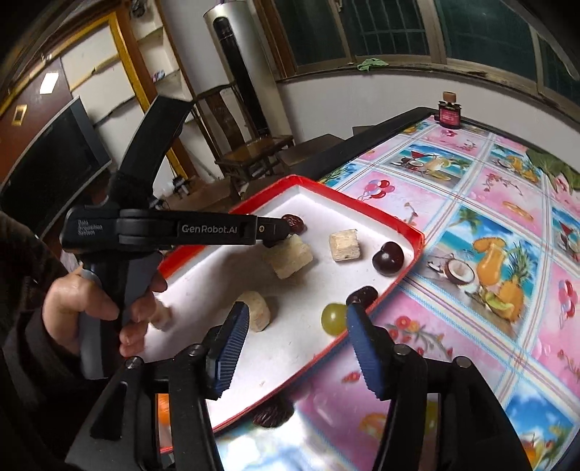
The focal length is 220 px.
I'm trying to tell which is farther from the camera, the dark fruit near (363,295) or the point at (212,292). Answer in a sentence.
Seen from the camera, of the dark fruit near (363,295) and the point at (212,292) the further one is the point at (212,292).
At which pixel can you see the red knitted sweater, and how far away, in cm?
This image doesn't seem to have a red knitted sweater in it.
Can the camera see the bright picture-print tablecloth right now? (yes/no)
yes
Which of these is closer to the viewer: the point at (234,355) or the point at (370,303)? Answer in a sentence.
For the point at (234,355) versus the point at (370,303), closer to the camera is the point at (234,355).
